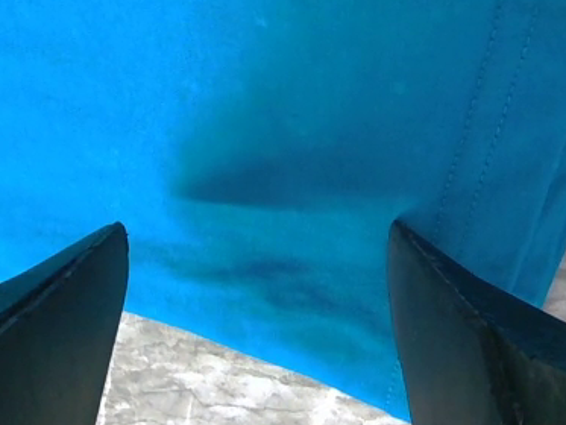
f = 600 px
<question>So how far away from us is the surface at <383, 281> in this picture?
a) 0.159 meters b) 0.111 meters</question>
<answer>a</answer>
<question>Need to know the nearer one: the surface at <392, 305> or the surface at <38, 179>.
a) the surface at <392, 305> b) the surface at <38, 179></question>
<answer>a</answer>
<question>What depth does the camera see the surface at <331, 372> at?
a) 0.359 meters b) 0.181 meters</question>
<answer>b</answer>
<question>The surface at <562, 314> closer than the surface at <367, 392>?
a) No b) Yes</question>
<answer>b</answer>
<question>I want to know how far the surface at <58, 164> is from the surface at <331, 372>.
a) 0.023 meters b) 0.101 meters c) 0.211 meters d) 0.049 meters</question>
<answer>b</answer>
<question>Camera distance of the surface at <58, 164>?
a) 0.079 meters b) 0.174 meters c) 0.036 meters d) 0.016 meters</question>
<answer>b</answer>
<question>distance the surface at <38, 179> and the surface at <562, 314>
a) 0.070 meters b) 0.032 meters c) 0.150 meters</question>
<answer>c</answer>
